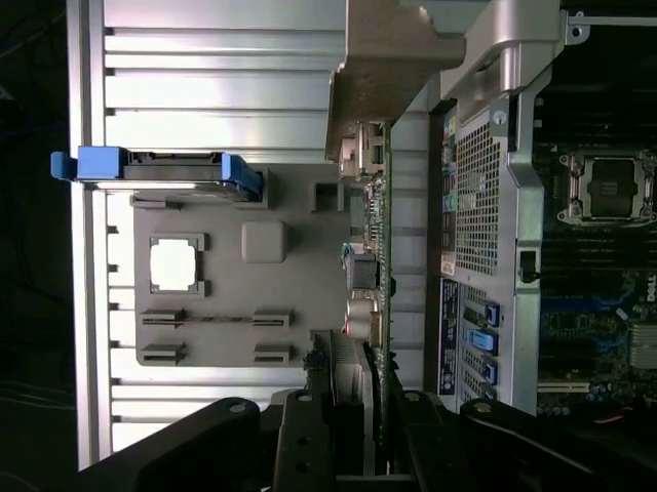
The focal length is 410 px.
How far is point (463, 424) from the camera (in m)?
0.101
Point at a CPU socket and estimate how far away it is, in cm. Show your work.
Location: (610, 190)
Edges: (607, 151), (607, 226)
Span in pixels = 226 - 151 = 75 px
True span ≈ 7.3 cm
Distance = focal length · true span / span in pixels = 410 · 7.3 / 75 = 39.9 cm
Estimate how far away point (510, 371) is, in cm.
25.3
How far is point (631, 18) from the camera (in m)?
0.242
